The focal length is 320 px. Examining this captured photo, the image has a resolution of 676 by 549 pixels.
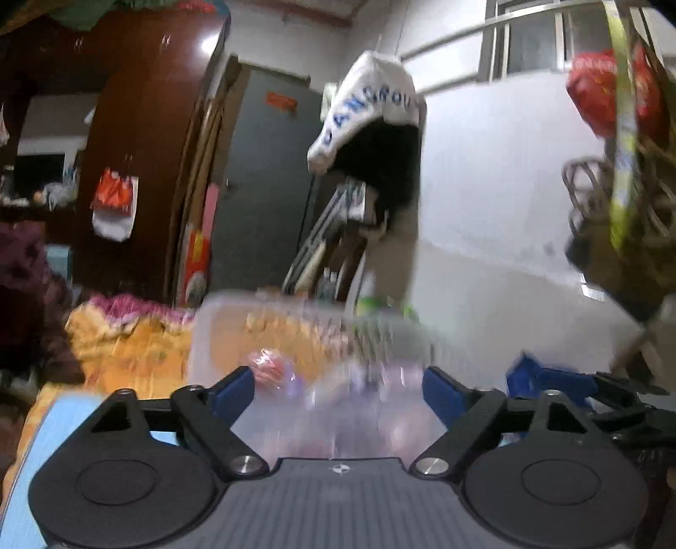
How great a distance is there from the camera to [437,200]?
1146 mm

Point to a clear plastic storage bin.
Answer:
[207,334]

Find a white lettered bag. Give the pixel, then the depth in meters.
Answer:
[368, 106], 1.008 meters

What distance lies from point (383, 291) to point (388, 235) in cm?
26.4

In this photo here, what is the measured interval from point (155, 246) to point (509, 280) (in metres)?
2.12

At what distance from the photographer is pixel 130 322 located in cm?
88.1

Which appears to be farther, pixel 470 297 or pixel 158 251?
pixel 158 251

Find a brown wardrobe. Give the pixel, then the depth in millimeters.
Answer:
(140,148), 1655 millimeters

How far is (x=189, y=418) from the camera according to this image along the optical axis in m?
0.08

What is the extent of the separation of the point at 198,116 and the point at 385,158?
64.35 inches

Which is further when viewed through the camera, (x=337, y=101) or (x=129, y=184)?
(x=129, y=184)

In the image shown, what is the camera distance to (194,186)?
216.5 cm

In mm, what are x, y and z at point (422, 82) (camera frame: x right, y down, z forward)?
(413, -1060, 1229)

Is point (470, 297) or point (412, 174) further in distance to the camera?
point (412, 174)

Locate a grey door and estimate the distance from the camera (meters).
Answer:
[262,190], 2.412 meters

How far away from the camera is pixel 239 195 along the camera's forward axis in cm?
234.6

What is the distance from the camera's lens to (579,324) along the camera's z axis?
604 millimetres

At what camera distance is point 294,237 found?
104.30 inches

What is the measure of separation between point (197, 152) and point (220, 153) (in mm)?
206

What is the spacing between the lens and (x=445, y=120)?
1.09m

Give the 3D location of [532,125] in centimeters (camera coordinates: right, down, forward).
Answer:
(60.8, -54.5, 72.8)
